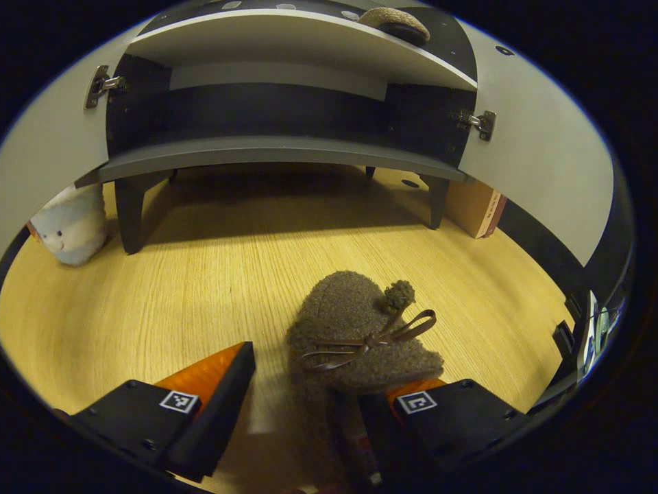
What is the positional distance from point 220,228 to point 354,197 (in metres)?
0.282

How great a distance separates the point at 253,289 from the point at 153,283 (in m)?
0.122

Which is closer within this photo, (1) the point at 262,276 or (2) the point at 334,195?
(1) the point at 262,276

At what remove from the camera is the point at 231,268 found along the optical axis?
23.5 centimetres

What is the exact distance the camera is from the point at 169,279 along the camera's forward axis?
0.198 m

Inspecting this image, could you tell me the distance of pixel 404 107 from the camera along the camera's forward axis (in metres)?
0.411

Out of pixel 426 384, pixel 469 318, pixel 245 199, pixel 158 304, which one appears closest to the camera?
pixel 426 384

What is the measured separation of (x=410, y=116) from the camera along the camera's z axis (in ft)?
1.334

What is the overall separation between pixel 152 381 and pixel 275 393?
10.9 centimetres

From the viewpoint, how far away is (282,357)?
0.537 ft

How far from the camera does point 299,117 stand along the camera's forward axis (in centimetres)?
44.9

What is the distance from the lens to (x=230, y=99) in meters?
0.354

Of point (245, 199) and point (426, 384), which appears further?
point (245, 199)

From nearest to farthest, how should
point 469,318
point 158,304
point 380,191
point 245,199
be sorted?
1. point 158,304
2. point 469,318
3. point 245,199
4. point 380,191

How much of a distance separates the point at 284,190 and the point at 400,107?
0.386m

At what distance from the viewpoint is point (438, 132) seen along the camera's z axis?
35.4cm

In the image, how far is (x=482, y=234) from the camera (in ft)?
1.404

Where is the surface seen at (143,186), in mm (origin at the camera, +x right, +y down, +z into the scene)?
(-236, -92, 198)

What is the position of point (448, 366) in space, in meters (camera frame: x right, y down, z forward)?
(0.133, 0.140, 0.175)

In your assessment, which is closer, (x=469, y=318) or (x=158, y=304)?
(x=158, y=304)

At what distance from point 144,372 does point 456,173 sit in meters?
0.506

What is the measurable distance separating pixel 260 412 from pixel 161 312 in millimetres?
146

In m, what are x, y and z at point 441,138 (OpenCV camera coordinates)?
(0.236, -0.246, 0.354)
